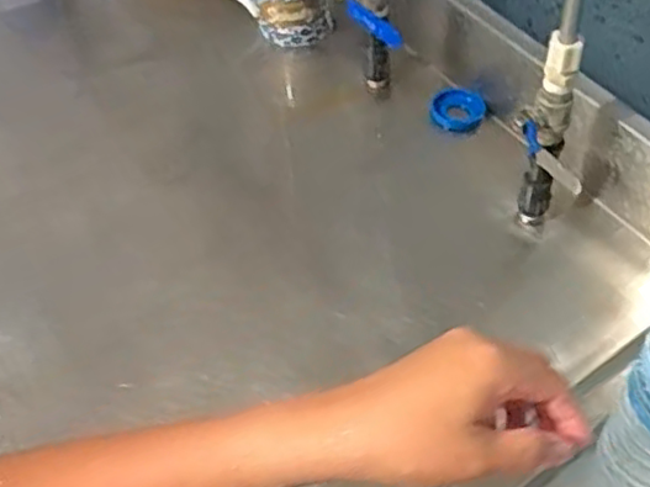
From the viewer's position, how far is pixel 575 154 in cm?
70.5

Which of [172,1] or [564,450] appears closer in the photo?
[564,450]

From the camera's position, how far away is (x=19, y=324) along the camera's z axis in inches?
26.93

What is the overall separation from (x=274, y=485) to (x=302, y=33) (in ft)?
2.168

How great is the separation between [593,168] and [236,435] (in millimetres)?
487

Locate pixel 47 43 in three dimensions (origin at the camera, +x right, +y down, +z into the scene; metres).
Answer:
(-0.388, -0.282, 1.157)

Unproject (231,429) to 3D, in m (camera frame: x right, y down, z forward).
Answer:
(-0.043, 0.087, 0.362)

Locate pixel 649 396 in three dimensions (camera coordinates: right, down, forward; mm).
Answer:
(205, 97, 459)

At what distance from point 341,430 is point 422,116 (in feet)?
1.952

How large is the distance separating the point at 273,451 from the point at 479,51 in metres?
0.633

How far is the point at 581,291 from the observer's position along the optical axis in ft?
2.563

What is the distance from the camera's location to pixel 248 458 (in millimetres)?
348

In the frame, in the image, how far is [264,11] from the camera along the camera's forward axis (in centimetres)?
89.4

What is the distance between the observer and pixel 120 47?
119.6cm

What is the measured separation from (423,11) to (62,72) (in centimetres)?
58.7

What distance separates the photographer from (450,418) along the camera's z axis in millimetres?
335

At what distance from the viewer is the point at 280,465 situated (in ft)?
1.134

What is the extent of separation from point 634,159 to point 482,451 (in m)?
0.415

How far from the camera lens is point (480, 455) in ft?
1.114
